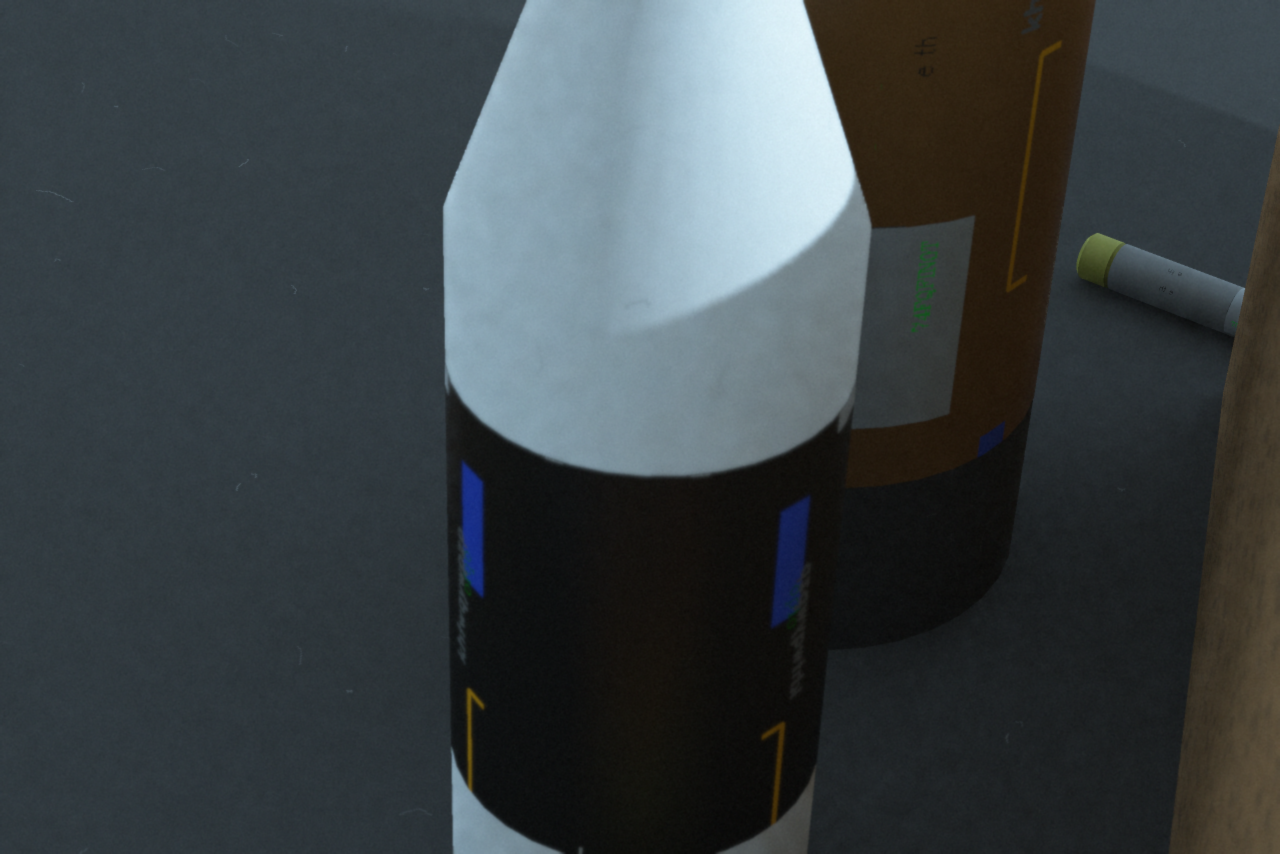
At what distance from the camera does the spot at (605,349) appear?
32.4 cm
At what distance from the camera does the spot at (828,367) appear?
34.0 cm
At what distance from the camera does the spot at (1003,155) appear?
42.6 cm
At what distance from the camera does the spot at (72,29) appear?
68.2 cm
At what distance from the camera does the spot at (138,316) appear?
56.9 cm
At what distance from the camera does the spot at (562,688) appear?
36.1 cm
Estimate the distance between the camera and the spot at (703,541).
34.3 cm
